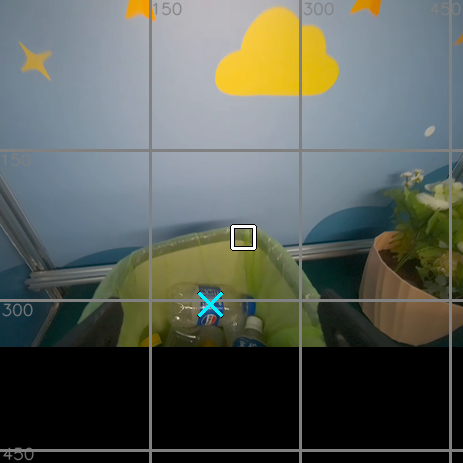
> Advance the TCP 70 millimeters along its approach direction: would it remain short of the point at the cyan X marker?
yep
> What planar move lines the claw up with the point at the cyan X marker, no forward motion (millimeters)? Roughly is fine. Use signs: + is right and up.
-7, -215
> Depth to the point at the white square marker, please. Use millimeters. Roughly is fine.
319
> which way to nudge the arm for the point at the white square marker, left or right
right
